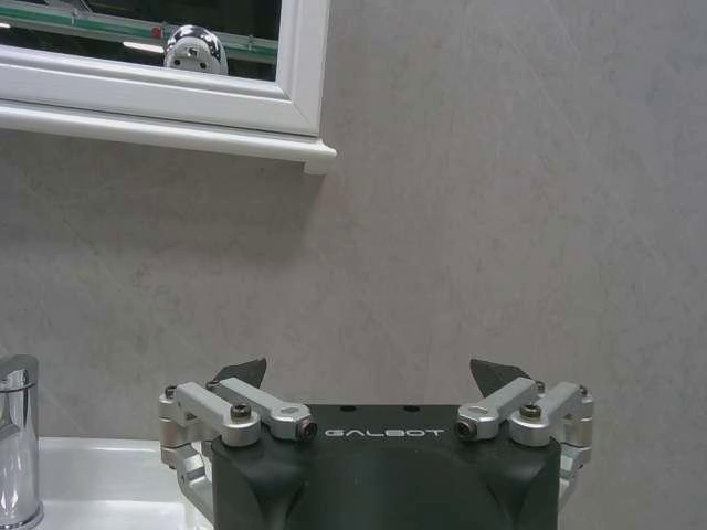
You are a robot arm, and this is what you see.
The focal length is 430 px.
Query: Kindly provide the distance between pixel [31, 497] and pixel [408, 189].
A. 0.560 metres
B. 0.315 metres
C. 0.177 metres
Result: A. 0.560 metres
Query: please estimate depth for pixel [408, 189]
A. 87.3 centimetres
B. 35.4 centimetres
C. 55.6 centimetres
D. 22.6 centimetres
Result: C. 55.6 centimetres
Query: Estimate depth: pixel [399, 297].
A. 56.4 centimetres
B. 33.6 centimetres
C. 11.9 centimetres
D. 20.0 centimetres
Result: A. 56.4 centimetres
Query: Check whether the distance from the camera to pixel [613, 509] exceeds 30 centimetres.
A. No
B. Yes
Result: B. Yes
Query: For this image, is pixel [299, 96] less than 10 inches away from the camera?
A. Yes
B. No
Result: B. No
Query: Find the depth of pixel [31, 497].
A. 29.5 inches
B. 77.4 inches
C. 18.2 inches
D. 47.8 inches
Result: C. 18.2 inches
